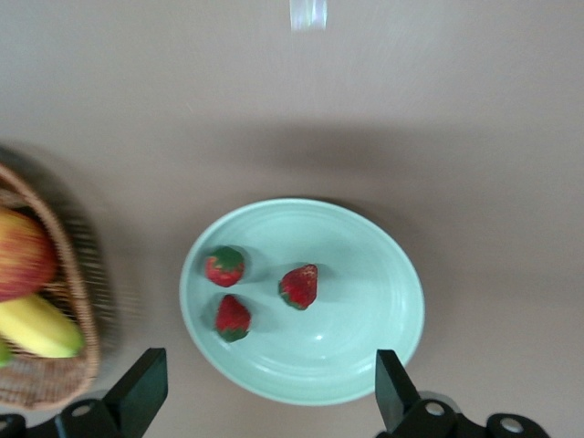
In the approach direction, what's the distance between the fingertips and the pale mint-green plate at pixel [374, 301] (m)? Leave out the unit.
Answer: 0.133
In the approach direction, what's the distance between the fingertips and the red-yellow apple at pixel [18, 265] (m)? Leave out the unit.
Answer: 0.106
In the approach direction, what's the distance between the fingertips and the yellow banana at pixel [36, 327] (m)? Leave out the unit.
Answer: 0.139
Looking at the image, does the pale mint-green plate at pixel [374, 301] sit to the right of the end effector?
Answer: Yes
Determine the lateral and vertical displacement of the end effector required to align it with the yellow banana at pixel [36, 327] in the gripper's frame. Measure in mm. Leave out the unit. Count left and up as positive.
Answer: (216, -41)
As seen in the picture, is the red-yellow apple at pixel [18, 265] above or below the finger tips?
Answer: Above
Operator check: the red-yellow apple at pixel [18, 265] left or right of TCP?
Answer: left
